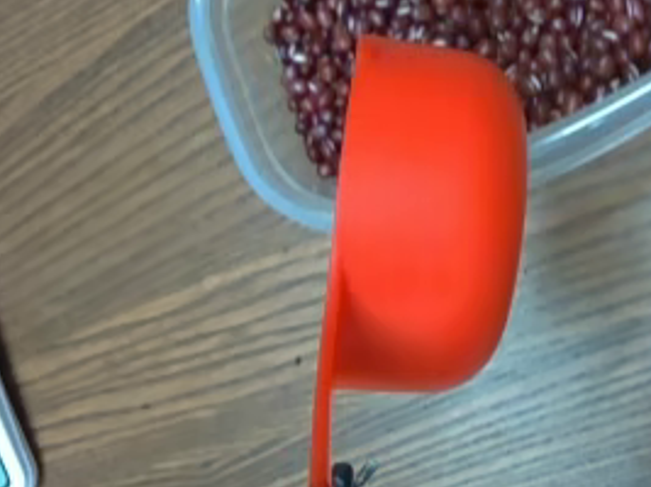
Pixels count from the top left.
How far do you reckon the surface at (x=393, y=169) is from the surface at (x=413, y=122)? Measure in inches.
I get 0.3 inches.

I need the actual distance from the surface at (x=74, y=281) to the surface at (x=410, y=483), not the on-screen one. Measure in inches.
It comes to 7.0 inches.

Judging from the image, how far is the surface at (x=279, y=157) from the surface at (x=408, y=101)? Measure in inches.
Close to 5.4 inches.

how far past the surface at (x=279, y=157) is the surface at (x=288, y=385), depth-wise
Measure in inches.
Roughly 2.6 inches farther from the camera.

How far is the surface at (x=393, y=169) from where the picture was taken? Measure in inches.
I'd say 4.6 inches.

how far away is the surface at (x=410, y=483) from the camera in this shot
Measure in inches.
About 11.8 inches from the camera.

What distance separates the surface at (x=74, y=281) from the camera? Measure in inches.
About 14.3 inches from the camera.

